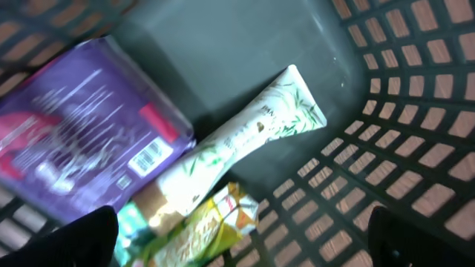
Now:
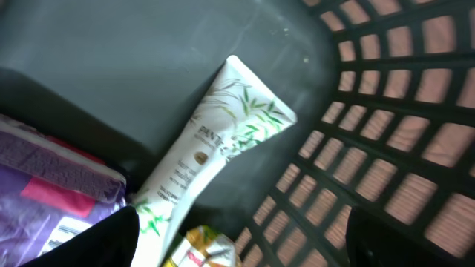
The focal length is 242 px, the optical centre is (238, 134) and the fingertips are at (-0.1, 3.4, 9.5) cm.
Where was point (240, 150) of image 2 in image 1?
[279, 135]
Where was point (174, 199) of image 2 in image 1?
[233, 150]
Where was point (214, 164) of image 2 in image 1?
[261, 138]
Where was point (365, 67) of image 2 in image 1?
[387, 99]
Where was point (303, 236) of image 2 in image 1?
[316, 205]
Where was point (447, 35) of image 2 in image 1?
[450, 87]
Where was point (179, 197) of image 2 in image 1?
[237, 150]
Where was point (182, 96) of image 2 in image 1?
[249, 83]
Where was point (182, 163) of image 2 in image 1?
[246, 126]
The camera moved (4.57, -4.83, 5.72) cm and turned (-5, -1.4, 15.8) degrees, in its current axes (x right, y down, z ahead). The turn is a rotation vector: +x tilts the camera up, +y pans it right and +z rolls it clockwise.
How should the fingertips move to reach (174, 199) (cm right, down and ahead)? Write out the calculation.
Match in image 1: (233, 150)
Lens distortion: small
Without the rotation = (233, 150) rotated by (5, 1.4, -15.8) degrees = (240, 129)
Parallax in y = 129 - 199 = -70 px
Pixels from centre = 129 - 134 = -5 px
Depth = (focal length * move down - pixels from centre * move ahead) / parallax = (242 * (-4.83) - (-5) * 5.72) / (-70) = (-1168.86 - (-28.6)) / (-70) = -1140.26 / (-70) = 16.3 cm
Right of the camera = (x - centre x) * depth / focal length = (174 - 238) * 16.3 / 242 = -4.3 cm
Down from the camera = (y - centre y) * depth / focal length = (199 - 134) * 16.3 / 242 = 4.4 cm
From the fingertips = (right, down, depth) - fingertips = (-4.3, 4.4, 16.3) - (-0.1, 3.4, 9.5) = (-4.2, 1.0, 6.8) cm
Between the fingers? no
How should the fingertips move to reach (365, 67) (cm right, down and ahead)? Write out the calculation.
Match in image 1: (387, 99)
Lens distortion: small
Without the rotation = (387, 99) rotated by (5, 1.4, -15.8) degrees = (380, 35)
Parallax in y = 35 - 67 = -32 px
Pixels from centre = 35 - 134 = -99 px
Depth = (focal length * move down - pixels from centre * move ahead) / parallax = (242 * (-4.83) - (-99) * 5.72) / (-32) = (-1168.86 - (-566.28)) / (-32) = -602.58 / (-32) = 18.8 cm
Right of the camera = (x - centre x) * depth / focal length = (365 - 238) * 18.8 / 242 = 9.9 cm
Down from the camera = (y - centre y) * depth / focal length = (67 - 134) * 18.8 / 242 = -5.2 cm
From the fingertips = (right, down, depth) - fingertips = (9.9, -5.2, 18.8) - (-0.1, 3.4, 9.5) = (10.0, -8.6, 9.3) cm
Between the fingers? no
